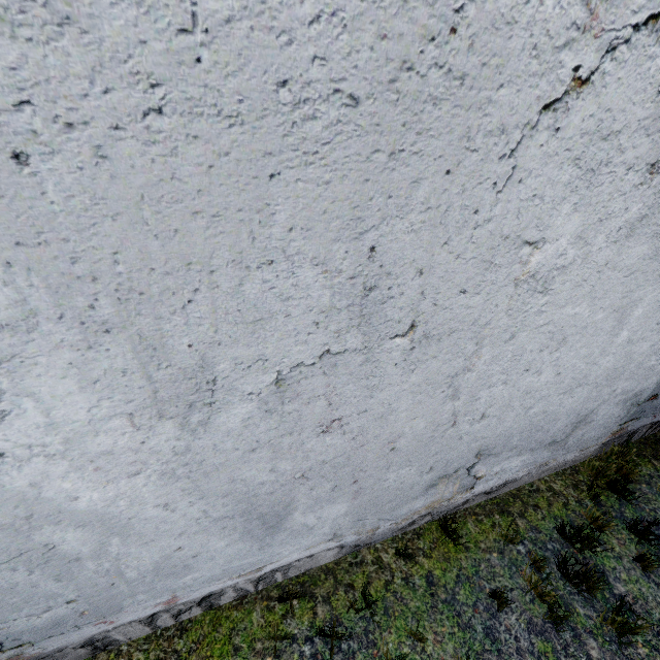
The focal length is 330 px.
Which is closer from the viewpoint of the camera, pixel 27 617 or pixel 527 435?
pixel 27 617

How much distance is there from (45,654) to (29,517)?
230 cm

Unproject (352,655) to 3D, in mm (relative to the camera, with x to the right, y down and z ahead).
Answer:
(237, 3476, 3525)

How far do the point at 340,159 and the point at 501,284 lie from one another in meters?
1.47

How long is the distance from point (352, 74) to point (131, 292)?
128 cm

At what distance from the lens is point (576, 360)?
10.9 ft

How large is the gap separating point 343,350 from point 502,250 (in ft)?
3.90

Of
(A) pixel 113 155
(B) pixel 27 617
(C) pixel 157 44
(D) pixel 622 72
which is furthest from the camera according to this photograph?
(B) pixel 27 617

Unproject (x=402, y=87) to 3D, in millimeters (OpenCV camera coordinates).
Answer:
(300, -1002, 1361)

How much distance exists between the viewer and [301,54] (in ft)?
3.90

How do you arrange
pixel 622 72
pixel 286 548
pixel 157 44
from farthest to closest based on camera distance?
pixel 286 548, pixel 622 72, pixel 157 44

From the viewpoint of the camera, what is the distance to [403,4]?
1.21 meters

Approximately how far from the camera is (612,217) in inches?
89.2

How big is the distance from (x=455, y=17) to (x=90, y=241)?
1.67 meters

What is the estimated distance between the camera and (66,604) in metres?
2.71

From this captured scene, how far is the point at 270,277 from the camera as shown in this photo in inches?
65.1

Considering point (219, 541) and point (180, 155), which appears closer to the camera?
point (180, 155)

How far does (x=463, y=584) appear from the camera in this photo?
13.4ft

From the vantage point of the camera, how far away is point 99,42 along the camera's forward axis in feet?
3.30

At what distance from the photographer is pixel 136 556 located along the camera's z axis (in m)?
2.66

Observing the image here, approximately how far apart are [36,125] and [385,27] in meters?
1.25

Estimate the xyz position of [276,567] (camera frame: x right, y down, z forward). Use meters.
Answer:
(-0.60, 2.70, 3.75)
